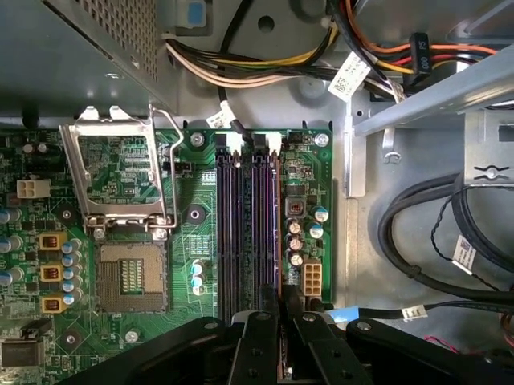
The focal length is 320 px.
In this image, the depth of the metal crossbar at x=434, y=96 is roughly 0.105 metres.
The open processor socket at x=132, y=277 is approximately 0.040 metres in width.
Along the camera's viewing axis, the ram at x=279, y=225 is 0.175 metres out.
